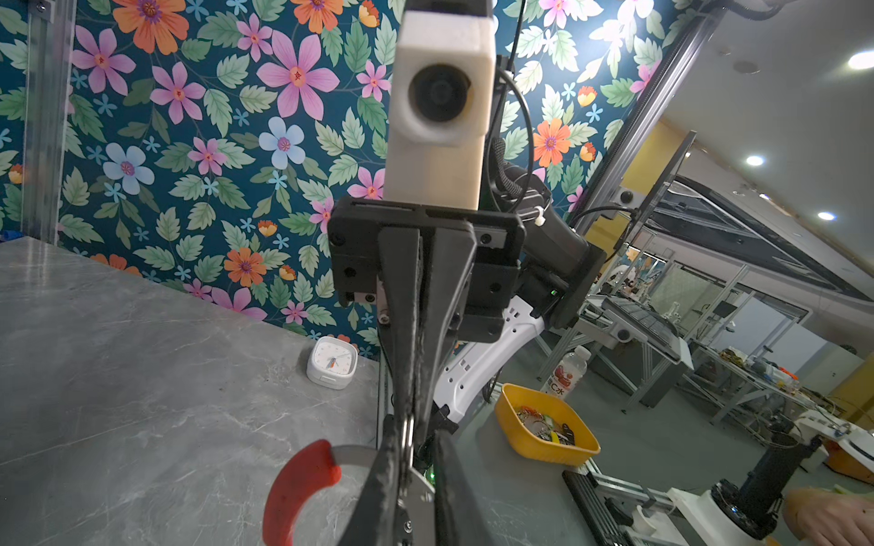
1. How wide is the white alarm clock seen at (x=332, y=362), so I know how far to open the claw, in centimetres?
I'd put it at 8.9 cm.
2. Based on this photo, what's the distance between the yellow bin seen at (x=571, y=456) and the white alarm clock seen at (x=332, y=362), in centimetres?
I'd say 55.9 cm.
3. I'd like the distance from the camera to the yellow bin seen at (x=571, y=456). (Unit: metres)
The depth is 0.678 m.
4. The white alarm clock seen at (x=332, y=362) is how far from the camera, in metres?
Around 0.598 m.
